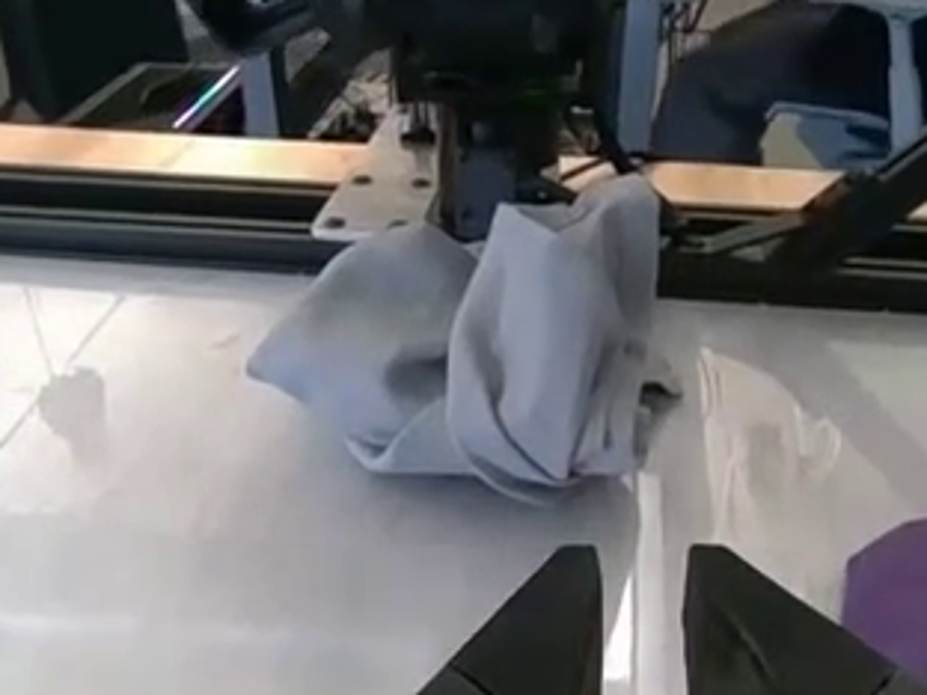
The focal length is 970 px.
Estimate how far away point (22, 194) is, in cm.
49.6
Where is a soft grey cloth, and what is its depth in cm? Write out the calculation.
Position in the image: (459, 354)
Edge pixels: (303, 403), (648, 324)
Size in the image = √((648 - 303)² + (403 - 324)²) = 354 px
Physical size ≈ 11.6 cm
Depth = focal length × physical size / size in the image = 970 × 11.6 / 354 = 31.8 cm
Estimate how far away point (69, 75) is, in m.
3.125
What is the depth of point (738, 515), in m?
0.320
